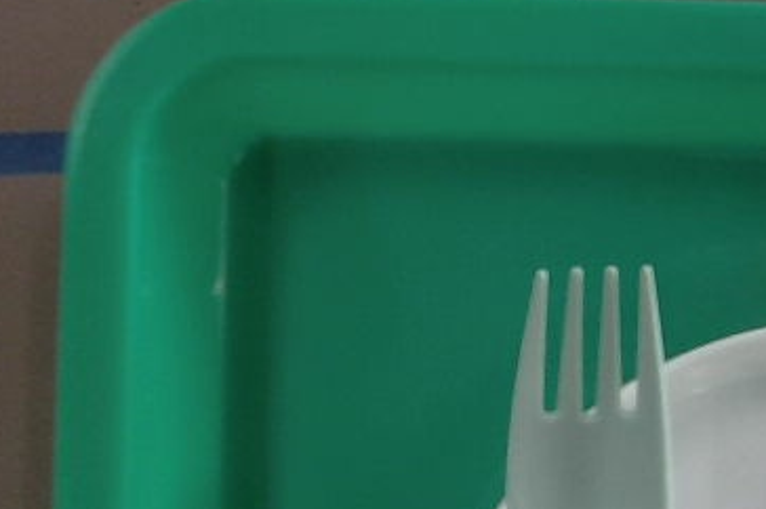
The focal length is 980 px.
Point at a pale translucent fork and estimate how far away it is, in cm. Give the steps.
Position in the image: (588, 470)
Endpoints: (508, 504), (670, 504)
Apparent span = 670 − 508 = 162 px
Actual span ≈ 2.5 cm
Distance = focal length × actual span ÷ apparent span = 980 × 2.5 ÷ 162 = 15.1 cm
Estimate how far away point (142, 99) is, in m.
0.20
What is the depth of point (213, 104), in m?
0.21
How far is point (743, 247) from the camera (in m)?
0.23
